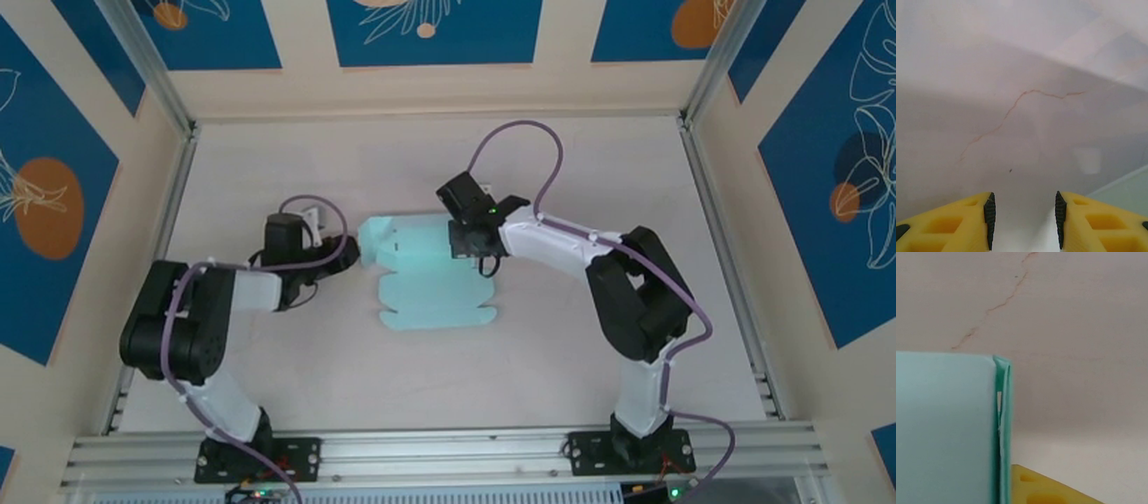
What's the distance from my viewpoint to the point at (1076, 425)? Round it. Tell me briefly.
Answer:
I'd say 15 cm.
If you measured straight from the point at (957, 274) to the point at (1038, 492) with a ruler, what would you get? Round it. Tell me briefly.
Answer:
About 13 cm apart.
How far apart are the point at (977, 258) and the point at (1076, 425) in real space, point to point? Round it. Tell me briefly.
Answer:
11 cm
The point at (1120, 383) is how far from the point at (1018, 474)? Round it. Tell me briefly.
Answer:
Somewhere around 9 cm.
Is the point at (1018, 474) or the point at (957, 274) the nearer one? Tell me briefly.
Answer:
The nearer one is the point at (1018, 474).
What's the camera's distance to the point at (1004, 269)? Round it. Tell me briefly.
Answer:
About 15 cm from the camera.
